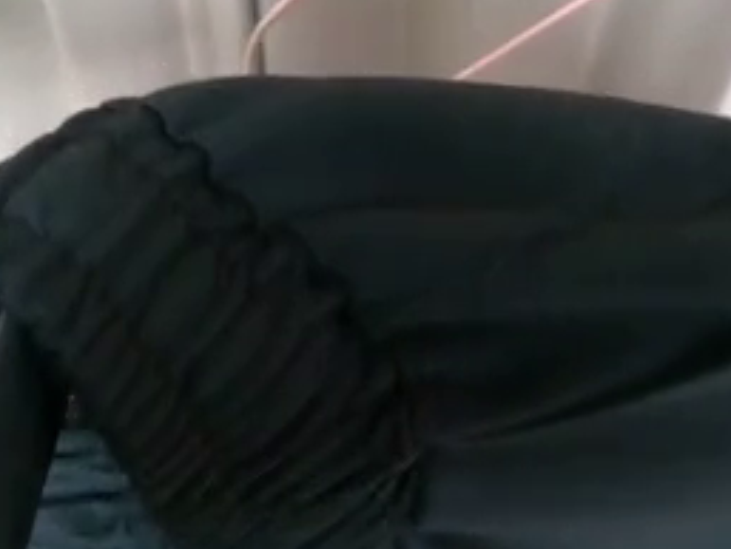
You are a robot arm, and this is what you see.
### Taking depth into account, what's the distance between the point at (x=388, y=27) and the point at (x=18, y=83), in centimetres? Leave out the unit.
41

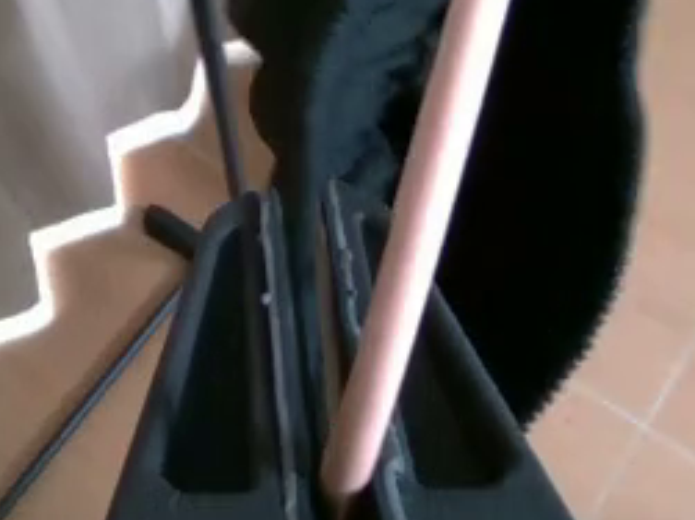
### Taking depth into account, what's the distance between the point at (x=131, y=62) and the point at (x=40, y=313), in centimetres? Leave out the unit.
37

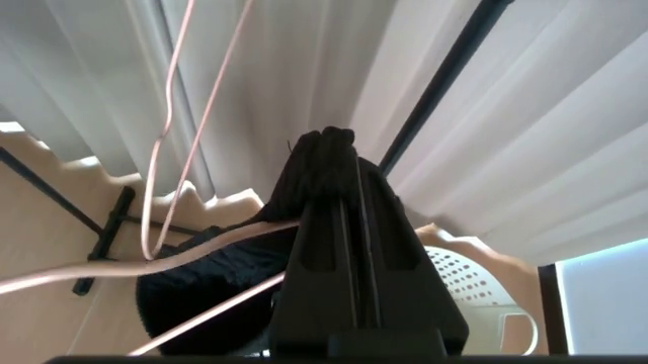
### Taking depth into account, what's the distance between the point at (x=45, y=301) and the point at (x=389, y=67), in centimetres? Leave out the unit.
123

